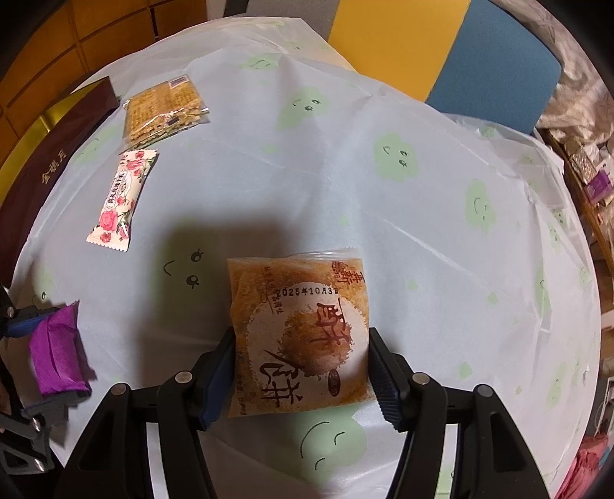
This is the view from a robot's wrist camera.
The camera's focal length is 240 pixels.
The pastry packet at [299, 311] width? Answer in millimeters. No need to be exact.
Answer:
60
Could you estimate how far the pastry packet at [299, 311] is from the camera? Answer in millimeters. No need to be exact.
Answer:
103
